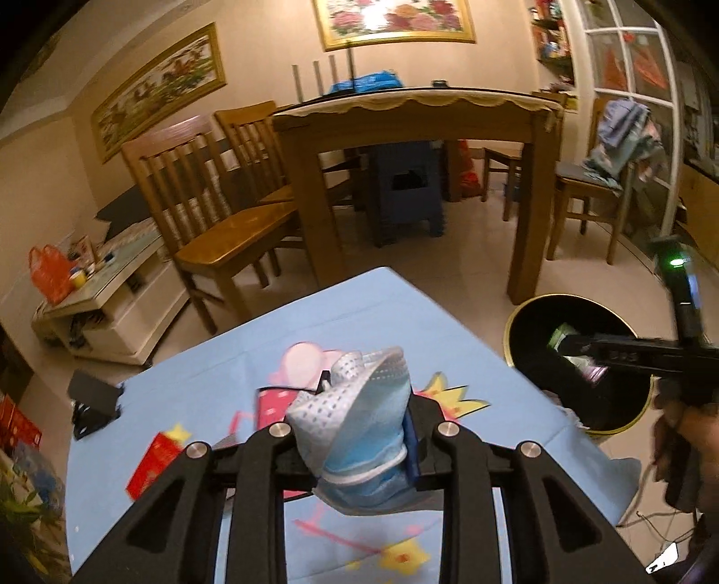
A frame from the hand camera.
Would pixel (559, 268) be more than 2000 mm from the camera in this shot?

no

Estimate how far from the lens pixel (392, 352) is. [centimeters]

around 8.9 cm

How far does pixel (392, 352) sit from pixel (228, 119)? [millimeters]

around 1386 mm

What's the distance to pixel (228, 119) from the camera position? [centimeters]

around 94.1 cm

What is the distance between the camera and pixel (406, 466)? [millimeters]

around 74 mm

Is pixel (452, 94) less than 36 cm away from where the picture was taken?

no

